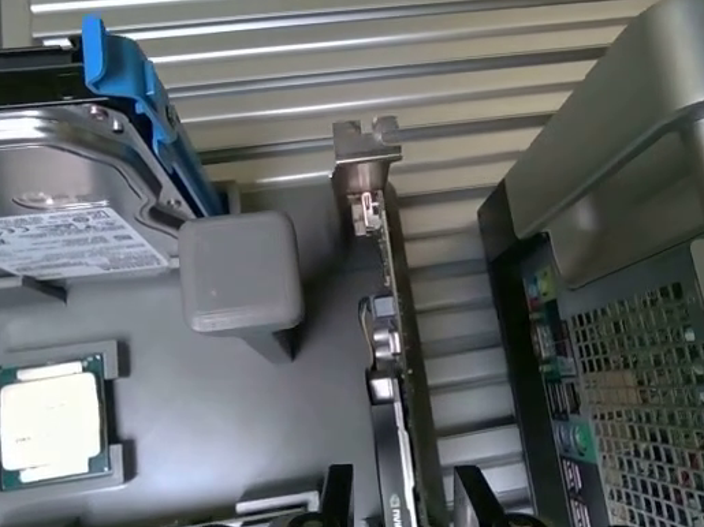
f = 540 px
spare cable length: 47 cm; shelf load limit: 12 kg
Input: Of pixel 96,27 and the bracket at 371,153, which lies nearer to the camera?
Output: pixel 96,27
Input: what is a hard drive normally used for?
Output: it's used for storing computer files and data.
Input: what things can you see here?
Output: a hard drive with a blue carrier, a processor chip, a card with a metal bracket, a grey block-shaped holder, a metal computer case and black gripper fingers
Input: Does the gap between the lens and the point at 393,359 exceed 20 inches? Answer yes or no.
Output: no
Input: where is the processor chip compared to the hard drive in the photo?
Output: the processor chip is below the hard drive, on the left side of the photo.
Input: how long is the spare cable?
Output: 47 cm
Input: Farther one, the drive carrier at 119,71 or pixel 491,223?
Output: pixel 491,223
